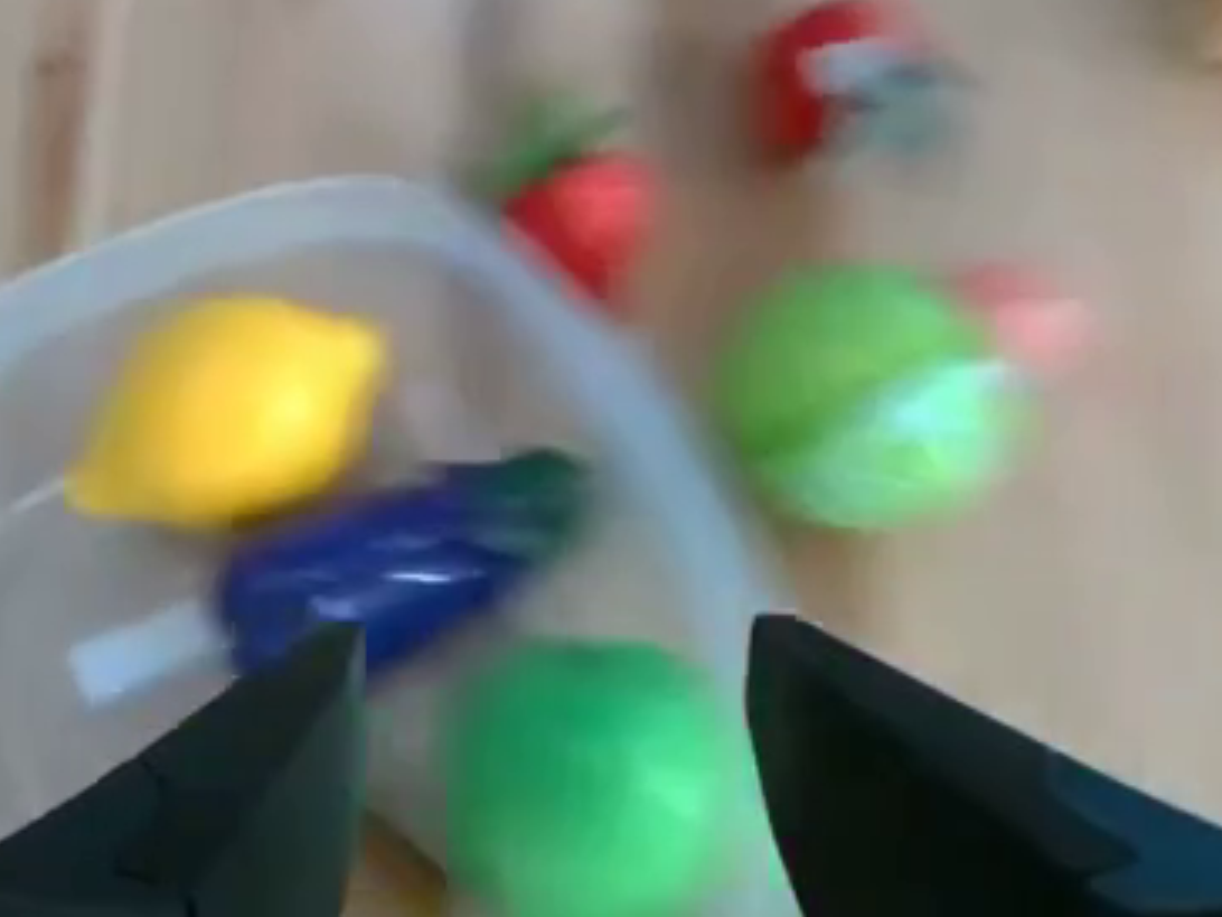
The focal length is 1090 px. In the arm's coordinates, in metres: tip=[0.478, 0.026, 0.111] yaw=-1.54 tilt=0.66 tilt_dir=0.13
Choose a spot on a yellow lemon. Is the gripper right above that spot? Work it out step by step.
Yellow lemon: at (233, 421)
Spot straight below the gripper: (563, 715)
Error right in the image ≈ -0.055 m
Error up in the image ≈ 0.050 m
Image right, in the arm's axes = (cos(yaw), sin(yaw)) = (cos(-1.54), sin(-1.54)) = (0.031, -1.000)
Image up, in the arm's axes = (-sin(yaw), cos(yaw)) = (1.000, 0.031)
Move = error right × image right + error up × image up = -0.055 × (0.031, -1.000) + 0.050 × (1.000, 0.031) = (0.048, 0.057) m
New position = tip + move = (0.478, 0.026) + (0.048, 0.057) = (0.526, 0.083) m
Length of the move = √(0.048² + 0.057²) = 0.075 m
Lined up (within 0.02 m)? 0.075 ≥ 0.02, so no
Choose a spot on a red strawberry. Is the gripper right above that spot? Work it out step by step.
Red strawberry: at (585, 206)
Spot straight below the gripper: (563, 715)
Error right in the image ≈ 0.007 m
Error up in the image ≈ 0.097 m
Image right, in the arm's axes = (cos(yaw), sin(yaw)) = (cos(-1.54), sin(-1.54)) = (0.031, -1.000)
Image up, in the arm's axes = (-sin(yaw), cos(yaw)) = (1.000, 0.031)
Move = error right × image right + error up × image up = 0.007 × (0.031, -1.000) + 0.097 × (1.000, 0.031) = (0.097, -0.004) m
New position = tip + move = (0.478, 0.026) + (0.097, -0.004) = (0.575, 0.022) m
Length of the move = √(0.097² + (-0.004)²) = 0.097 m
Lined up (within 0.02 m)? 0.097 ≥ 0.02, so no
